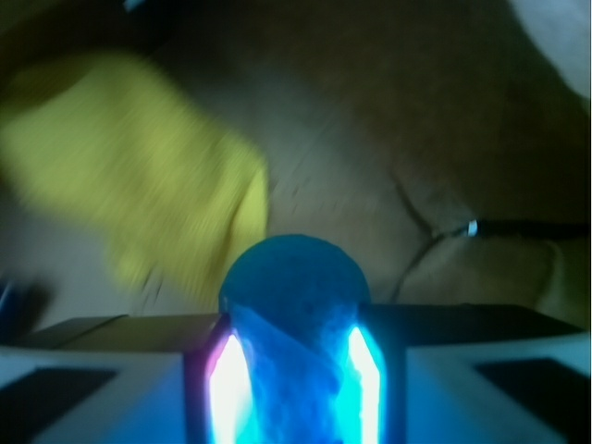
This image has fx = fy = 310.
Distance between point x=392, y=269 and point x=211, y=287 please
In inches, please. 3.2
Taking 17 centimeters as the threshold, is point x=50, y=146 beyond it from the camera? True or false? false
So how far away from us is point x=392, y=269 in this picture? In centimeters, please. 13.9
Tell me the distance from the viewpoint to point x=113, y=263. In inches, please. 5.0
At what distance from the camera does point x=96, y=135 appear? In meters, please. 0.083
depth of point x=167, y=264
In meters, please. 0.109
